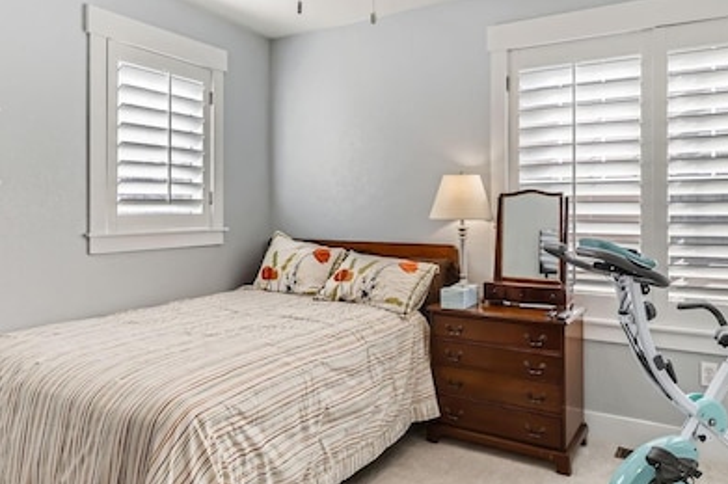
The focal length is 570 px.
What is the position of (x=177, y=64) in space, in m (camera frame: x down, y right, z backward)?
(-1.12, -1.16, -3.59)

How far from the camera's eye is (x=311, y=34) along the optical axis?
13.6 ft

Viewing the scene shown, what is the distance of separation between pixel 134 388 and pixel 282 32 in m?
3.04

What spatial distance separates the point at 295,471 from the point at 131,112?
88.1 inches

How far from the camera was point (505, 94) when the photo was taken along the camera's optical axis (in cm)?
337

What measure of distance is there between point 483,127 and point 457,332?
127cm

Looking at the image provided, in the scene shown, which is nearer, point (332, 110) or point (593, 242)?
point (593, 242)

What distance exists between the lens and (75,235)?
10.2 ft

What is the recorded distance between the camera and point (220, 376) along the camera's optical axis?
6.92 feet

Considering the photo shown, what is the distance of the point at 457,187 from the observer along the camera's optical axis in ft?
10.8

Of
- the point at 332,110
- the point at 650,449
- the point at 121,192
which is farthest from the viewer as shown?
the point at 332,110

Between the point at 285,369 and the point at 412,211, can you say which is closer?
the point at 285,369

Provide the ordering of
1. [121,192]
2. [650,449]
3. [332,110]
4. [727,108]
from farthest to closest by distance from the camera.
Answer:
[332,110] → [121,192] → [727,108] → [650,449]

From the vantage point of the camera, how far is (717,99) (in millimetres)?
2757

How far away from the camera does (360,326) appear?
287 cm

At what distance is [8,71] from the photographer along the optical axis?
276cm

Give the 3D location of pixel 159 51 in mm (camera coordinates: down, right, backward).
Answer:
(-1151, -1226, -3433)

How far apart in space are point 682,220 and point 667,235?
104 mm

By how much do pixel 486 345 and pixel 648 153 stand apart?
132cm

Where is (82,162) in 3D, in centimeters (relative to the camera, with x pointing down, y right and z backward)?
(-43, -150, -311)

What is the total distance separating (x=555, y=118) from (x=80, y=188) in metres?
2.64

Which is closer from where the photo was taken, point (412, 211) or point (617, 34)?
point (617, 34)

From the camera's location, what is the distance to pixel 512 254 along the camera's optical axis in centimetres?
329
